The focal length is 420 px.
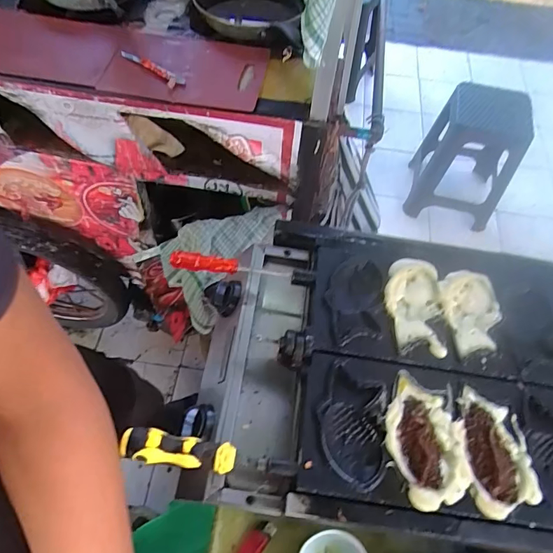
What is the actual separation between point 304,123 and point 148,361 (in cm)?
98.5

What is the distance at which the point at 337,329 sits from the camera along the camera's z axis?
54.0 centimetres

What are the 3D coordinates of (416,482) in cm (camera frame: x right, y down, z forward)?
(14.9, 21.9, 45.0)

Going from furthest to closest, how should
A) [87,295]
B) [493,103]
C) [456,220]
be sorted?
[456,220] → [493,103] → [87,295]

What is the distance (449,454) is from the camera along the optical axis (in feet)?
1.544

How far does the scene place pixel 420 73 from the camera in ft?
7.704

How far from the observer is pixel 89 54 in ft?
2.550

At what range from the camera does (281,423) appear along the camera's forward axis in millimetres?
532

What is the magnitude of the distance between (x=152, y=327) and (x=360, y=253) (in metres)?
0.617

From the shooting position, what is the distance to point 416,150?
1.974 meters

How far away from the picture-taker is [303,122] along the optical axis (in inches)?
28.36

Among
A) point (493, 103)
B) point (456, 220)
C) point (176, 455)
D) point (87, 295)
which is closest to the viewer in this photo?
point (176, 455)

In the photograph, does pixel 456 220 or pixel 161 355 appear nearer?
pixel 161 355

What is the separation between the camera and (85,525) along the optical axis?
34.2 centimetres

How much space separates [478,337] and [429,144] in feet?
4.810

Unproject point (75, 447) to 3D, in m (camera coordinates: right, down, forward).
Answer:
(-0.159, 0.135, 0.335)

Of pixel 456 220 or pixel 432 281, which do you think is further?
pixel 456 220

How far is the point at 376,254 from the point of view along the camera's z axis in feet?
1.982

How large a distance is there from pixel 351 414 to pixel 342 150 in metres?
0.760

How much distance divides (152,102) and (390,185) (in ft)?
4.218

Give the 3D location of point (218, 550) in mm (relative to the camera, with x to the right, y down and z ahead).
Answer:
(-77, 366, 568)

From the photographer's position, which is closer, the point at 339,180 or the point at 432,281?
the point at 432,281

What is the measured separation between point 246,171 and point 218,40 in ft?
0.818
